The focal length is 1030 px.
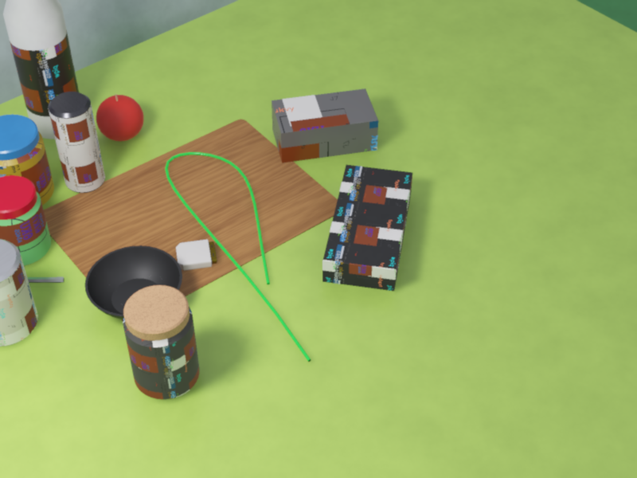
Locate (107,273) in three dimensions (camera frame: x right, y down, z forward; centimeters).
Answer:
(-25.6, 4.2, 124.9)

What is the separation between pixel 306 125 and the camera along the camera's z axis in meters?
1.393

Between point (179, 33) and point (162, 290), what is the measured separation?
0.673m

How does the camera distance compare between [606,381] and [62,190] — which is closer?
[606,381]

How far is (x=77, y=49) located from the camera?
1741 mm

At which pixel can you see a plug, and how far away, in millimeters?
(196, 254), 1279 millimeters

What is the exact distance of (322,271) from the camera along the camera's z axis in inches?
49.26

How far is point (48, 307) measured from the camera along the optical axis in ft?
4.053

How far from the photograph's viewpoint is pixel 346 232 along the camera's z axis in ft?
4.172

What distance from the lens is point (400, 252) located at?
1277mm

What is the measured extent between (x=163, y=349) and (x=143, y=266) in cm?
21.3

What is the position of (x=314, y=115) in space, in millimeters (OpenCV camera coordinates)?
(-5, -170, 1409)

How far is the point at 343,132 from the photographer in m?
1.405

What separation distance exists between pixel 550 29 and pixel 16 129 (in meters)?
0.859

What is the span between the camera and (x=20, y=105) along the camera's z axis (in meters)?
1.513

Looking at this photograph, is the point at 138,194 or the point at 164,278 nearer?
the point at 164,278

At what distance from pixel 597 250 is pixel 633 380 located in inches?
8.06

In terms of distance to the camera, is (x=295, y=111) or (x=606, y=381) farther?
(x=295, y=111)
